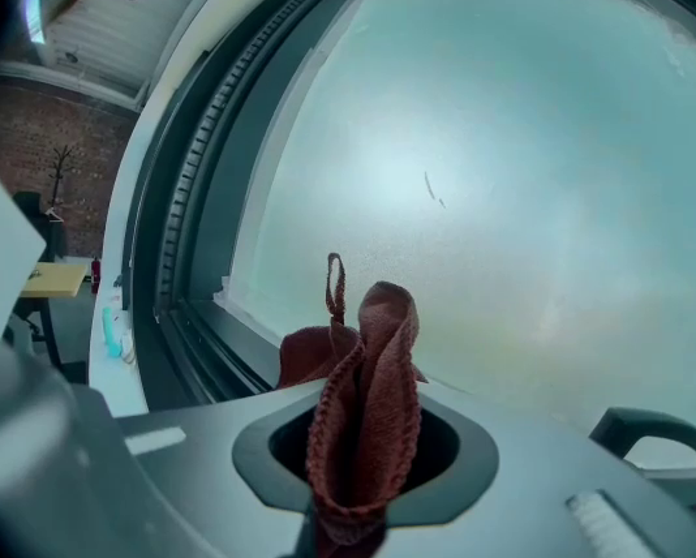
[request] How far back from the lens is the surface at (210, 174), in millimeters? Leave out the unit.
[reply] 192
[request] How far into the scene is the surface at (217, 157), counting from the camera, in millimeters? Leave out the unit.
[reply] 190
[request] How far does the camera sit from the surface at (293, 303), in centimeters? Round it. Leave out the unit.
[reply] 18
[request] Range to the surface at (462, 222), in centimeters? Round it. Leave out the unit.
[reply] 11
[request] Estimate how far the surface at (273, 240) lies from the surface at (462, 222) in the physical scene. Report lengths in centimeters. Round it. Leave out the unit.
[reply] 18
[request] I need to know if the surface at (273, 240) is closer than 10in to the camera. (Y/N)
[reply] Y
